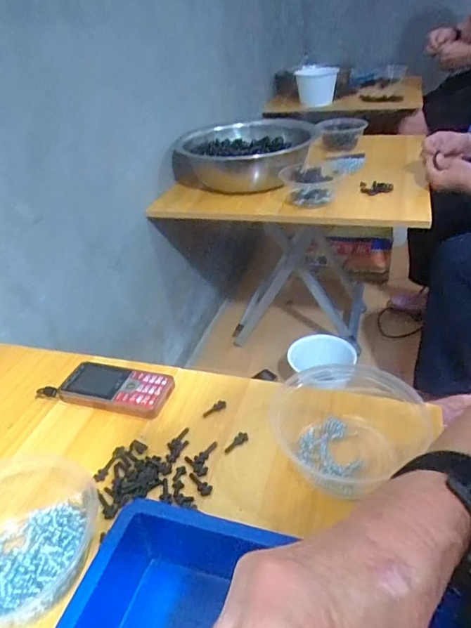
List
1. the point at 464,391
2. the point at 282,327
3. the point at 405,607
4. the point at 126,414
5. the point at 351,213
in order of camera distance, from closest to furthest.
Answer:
the point at 405,607 < the point at 126,414 < the point at 351,213 < the point at 464,391 < the point at 282,327

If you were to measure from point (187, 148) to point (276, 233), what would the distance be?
1.190 feet

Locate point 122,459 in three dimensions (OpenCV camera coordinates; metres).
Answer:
(-0.113, 0.147, 0.463)

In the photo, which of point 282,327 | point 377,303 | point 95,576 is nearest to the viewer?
point 95,576

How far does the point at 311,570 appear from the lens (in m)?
0.192

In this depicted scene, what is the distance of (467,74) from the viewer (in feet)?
5.136

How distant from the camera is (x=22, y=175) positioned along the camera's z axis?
70.3 centimetres

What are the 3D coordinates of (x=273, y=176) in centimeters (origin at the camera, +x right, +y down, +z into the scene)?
(8.8, -31.6, 106.1)

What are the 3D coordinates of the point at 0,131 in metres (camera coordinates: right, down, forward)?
(-0.330, -0.257, 0.646)

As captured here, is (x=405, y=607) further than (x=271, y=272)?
No

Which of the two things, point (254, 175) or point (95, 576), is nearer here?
point (95, 576)

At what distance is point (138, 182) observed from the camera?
3.514 ft

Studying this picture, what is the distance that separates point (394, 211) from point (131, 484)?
0.741 metres

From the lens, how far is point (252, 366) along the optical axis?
1414 mm

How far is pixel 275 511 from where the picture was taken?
1.321 feet

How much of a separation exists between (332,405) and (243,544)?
207 mm

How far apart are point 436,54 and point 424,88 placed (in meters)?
0.157

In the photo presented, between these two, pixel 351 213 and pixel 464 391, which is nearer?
pixel 351 213

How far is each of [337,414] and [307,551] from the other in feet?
0.932

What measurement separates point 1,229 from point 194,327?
0.743 meters

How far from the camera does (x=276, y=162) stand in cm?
100.1

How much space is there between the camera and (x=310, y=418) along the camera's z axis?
1.594ft

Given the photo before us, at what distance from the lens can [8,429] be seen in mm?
532
